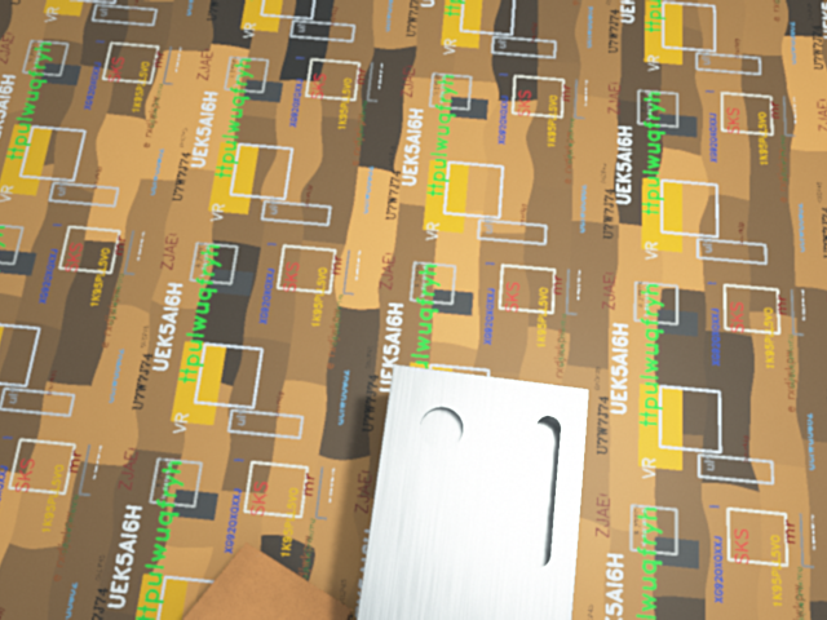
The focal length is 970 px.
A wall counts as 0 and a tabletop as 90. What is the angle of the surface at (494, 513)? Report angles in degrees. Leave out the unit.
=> 90
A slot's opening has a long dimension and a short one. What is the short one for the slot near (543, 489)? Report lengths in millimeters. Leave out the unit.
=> 17
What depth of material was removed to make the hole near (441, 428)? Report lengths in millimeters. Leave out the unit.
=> 9
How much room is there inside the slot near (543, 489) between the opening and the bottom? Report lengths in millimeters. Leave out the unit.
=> 20
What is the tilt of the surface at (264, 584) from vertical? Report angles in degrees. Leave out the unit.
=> 56
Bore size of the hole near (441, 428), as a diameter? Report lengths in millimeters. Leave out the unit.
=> 28
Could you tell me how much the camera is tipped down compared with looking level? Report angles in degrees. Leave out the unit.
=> 71
